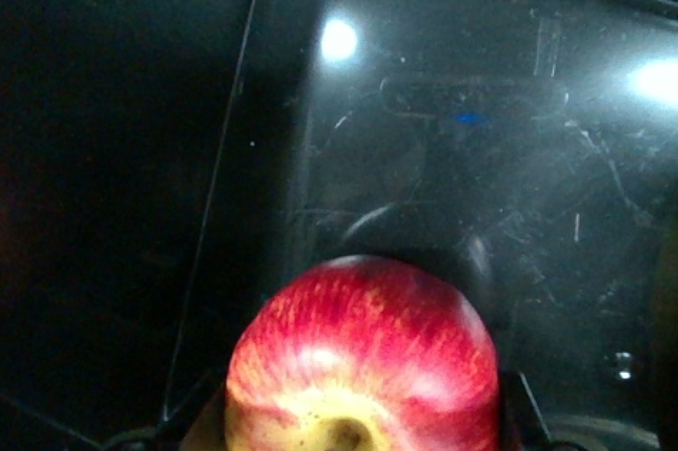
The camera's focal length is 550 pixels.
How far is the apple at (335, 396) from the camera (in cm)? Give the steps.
True size ≈ 6.6 cm
Opposite edges: (227, 396), (499, 396)
Size in pixels = 499 - 227 = 272 px
Depth = focal length · true size / size in pixels = 550 · 6.6 / 272 = 13.3 cm
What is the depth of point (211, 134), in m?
0.181
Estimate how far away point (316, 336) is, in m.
0.126
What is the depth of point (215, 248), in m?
0.196
